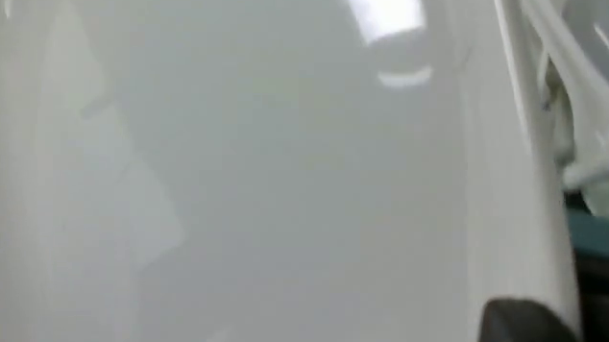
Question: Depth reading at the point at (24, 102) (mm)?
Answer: About 298 millimetres from the camera.

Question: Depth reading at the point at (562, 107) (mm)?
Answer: About 434 millimetres from the camera.

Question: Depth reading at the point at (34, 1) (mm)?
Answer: About 301 millimetres from the camera.

